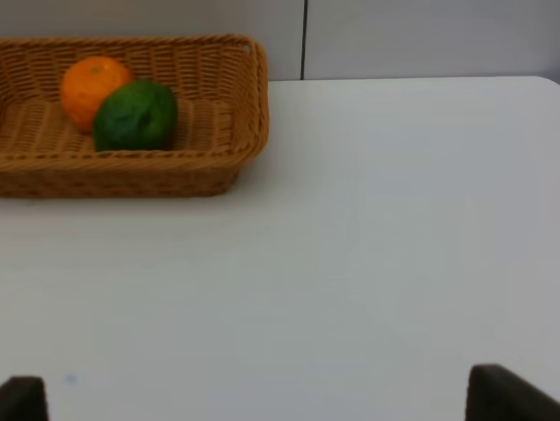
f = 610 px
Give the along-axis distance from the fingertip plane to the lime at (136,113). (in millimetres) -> About 428 millimetres
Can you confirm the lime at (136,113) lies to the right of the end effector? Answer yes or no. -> No
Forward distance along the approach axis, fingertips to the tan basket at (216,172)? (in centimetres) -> About 39.7 centimetres
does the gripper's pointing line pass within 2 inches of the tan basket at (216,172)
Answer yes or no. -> No
